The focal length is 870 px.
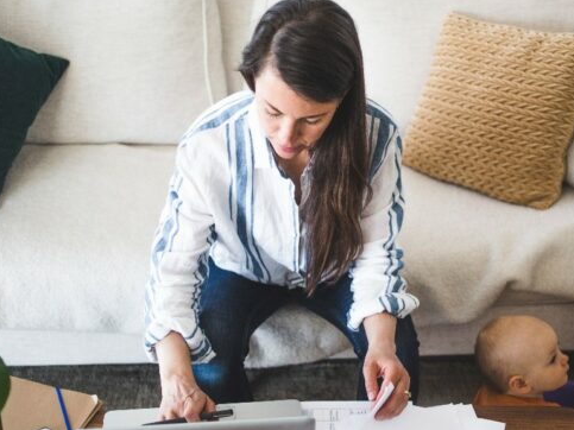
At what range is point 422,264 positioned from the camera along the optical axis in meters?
1.71

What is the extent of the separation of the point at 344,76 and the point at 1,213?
0.93m

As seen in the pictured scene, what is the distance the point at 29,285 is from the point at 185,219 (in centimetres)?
49

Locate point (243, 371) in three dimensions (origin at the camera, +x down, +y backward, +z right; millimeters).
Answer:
(275, -1537, -77)

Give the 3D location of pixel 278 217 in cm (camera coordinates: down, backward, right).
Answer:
(1, -144, -1)

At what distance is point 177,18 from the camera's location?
1.99m

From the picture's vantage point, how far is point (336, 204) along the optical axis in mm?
1367

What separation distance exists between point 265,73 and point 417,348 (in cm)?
60

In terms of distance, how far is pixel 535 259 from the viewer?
67.2 inches

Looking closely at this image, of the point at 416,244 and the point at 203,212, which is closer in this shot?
the point at 203,212

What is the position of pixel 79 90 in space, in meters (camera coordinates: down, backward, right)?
(-0.28, -2.01, -0.47)

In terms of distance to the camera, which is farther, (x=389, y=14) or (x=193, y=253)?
(x=389, y=14)

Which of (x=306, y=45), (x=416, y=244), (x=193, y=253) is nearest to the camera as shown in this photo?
(x=306, y=45)

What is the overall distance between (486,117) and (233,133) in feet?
2.16

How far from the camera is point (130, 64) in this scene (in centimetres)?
200

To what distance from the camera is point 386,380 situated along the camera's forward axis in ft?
4.05

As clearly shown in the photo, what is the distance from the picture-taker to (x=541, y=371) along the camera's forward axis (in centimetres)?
157

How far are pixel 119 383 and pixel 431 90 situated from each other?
3.11ft

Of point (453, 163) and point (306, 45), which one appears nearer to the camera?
point (306, 45)

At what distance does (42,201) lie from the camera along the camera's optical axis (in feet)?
6.08

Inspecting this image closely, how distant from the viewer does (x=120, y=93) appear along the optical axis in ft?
6.60

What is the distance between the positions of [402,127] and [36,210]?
81 centimetres

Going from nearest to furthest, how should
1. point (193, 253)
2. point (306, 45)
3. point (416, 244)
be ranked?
1. point (306, 45)
2. point (193, 253)
3. point (416, 244)
